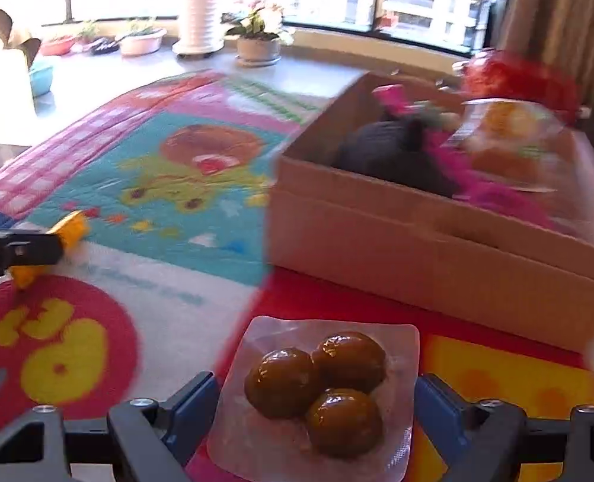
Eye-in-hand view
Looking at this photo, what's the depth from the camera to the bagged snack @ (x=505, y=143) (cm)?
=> ~26.3 cm.
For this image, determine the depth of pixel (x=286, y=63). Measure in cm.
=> ~253.4 cm.
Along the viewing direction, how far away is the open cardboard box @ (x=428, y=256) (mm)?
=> ~208 mm.
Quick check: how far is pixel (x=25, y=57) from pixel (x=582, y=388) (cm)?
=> ~185.9 cm.
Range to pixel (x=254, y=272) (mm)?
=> ~251 mm.
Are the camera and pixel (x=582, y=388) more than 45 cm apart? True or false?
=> False.
